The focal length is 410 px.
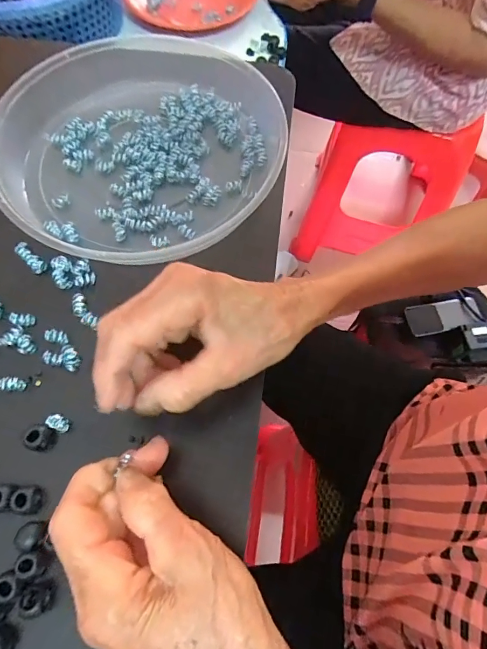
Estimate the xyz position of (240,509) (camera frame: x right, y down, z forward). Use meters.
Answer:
(-0.002, 0.124, 0.283)

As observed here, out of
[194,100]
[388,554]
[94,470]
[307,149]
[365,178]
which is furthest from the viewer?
[307,149]

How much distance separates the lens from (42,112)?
0.373 metres

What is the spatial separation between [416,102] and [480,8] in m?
0.166

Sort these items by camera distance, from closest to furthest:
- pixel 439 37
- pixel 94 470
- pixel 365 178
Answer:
1. pixel 94 470
2. pixel 439 37
3. pixel 365 178

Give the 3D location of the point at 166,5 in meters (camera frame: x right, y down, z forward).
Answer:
(-0.114, -0.477, 0.600)

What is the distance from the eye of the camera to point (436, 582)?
0.252 meters

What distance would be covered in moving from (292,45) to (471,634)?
81.3 cm

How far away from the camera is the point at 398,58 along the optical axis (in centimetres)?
64.8

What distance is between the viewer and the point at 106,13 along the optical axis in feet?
1.725

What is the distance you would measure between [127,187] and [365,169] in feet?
3.487

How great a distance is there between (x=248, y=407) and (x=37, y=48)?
1.373 ft

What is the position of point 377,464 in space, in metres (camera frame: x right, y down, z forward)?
(0.127, 0.131, 0.393)

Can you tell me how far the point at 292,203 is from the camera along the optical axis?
1.487 meters

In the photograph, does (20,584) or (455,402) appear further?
(455,402)

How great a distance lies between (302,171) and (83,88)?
1.148m

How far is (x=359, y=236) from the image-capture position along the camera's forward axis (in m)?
1.044

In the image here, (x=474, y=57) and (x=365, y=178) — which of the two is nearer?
(x=474, y=57)

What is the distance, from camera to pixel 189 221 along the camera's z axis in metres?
0.331

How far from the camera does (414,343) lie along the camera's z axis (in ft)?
2.395

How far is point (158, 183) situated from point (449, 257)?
0.772 ft

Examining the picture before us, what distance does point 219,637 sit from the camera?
0.573 feet

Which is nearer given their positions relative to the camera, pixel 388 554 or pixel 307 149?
pixel 388 554
